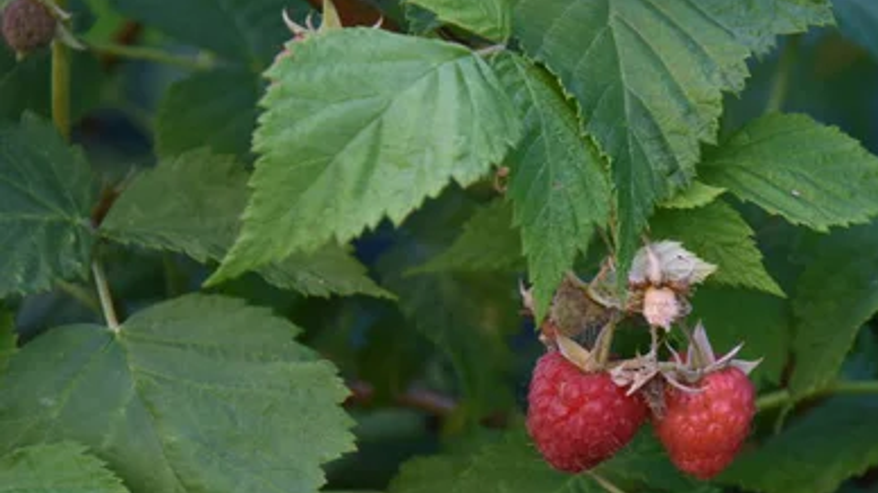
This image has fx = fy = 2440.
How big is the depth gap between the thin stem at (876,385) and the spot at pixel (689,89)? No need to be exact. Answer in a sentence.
How much farther the thin stem at (876,385) is than the spot at pixel (689,89) from the camera: 9 cm.
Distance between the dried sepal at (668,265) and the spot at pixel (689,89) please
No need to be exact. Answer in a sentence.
The actual distance between the dried sepal at (668,265) and the spot at pixel (689,89) is close to 3 cm.
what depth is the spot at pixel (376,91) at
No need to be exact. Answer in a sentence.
The distance from the camera to the spot at pixel (376,91) is 35 cm.
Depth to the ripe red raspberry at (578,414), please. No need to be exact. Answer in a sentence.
In camera coordinates, the ripe red raspberry at (578,414) has a depth of 37 cm.
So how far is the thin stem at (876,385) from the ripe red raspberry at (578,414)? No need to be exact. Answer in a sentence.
Going straight from the thin stem at (876,385) to the ripe red raspberry at (578,414) covers 10 cm.
